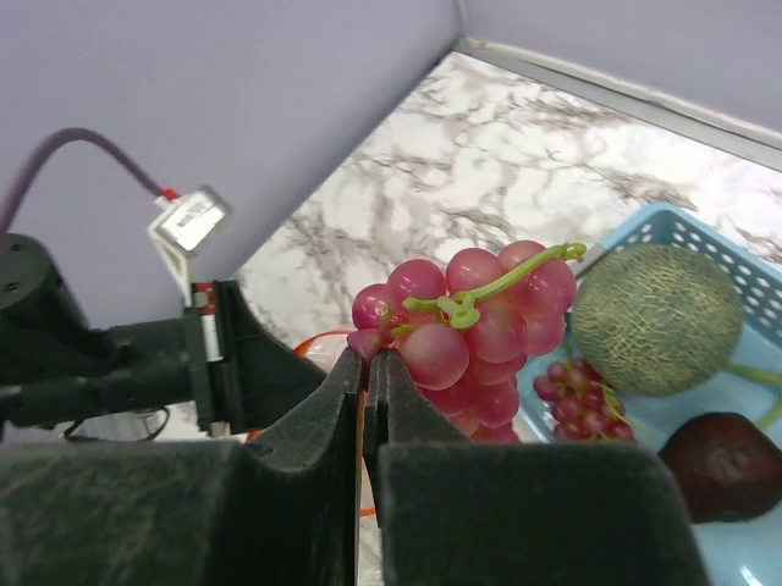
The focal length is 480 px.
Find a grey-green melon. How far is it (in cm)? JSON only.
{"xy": [657, 314], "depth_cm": 32.9}
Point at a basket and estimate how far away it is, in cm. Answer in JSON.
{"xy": [737, 548], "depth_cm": 34.9}
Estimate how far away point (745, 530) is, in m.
0.351
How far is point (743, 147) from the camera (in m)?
0.482
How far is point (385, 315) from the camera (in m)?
0.153
